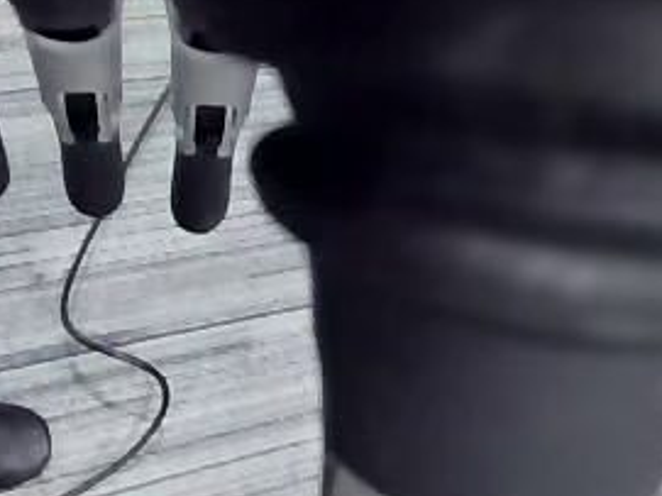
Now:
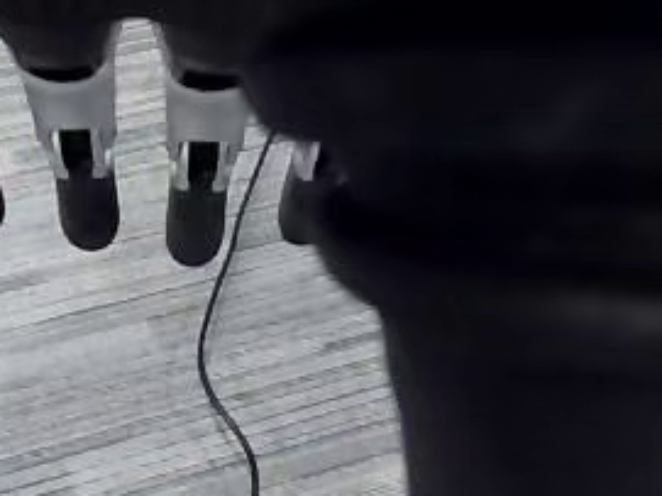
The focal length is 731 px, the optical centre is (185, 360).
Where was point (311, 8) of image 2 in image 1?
on the gripper
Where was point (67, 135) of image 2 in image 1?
on the gripper
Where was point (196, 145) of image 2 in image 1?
on the gripper
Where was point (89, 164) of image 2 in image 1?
on the gripper
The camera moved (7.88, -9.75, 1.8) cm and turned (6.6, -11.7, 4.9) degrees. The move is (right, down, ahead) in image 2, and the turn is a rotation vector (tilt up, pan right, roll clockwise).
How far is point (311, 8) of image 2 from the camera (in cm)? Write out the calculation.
In image 1: it moves with the camera, so can't triangulate
Estimated depth ≈ 4.8 cm
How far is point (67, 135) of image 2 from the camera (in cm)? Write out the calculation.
In image 1: it moves with the camera, so can't triangulate
Estimated depth ≈ 19.2 cm
